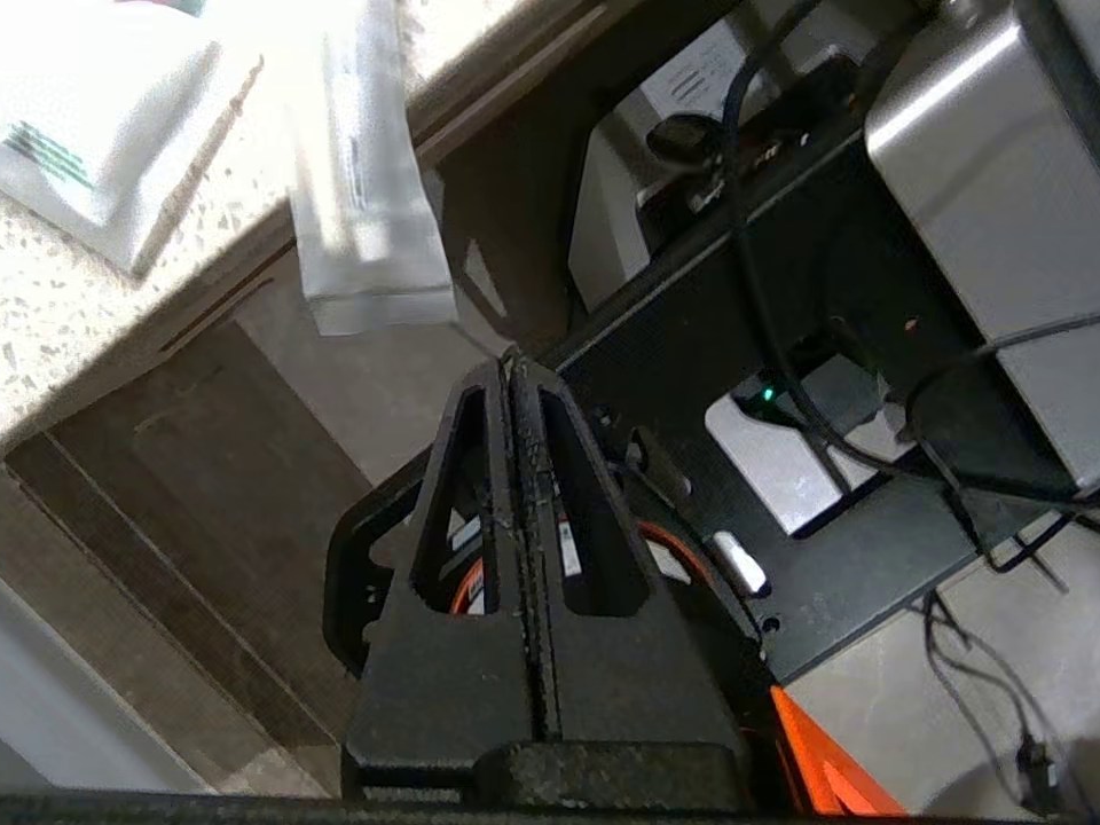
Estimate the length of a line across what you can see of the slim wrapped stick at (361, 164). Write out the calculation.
Physical span ≈ 3.3 cm
Endpoints: (295, 177), (415, 155)
Span in the image = sqrt((415 - 295)^2 + (177 - 155)^2) = 122 px
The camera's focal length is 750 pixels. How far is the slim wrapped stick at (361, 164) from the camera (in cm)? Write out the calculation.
Depth = focal length * physical span / span in the image = 750 * 3.3 / 122 = 20.3 cm
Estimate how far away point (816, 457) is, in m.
0.253
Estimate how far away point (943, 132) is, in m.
0.215
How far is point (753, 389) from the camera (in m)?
0.245
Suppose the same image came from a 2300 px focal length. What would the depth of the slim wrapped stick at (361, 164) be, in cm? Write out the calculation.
Depth = focal length * physical span / span in the image = 2300 * 3.3 / 122 = 62.2 cm
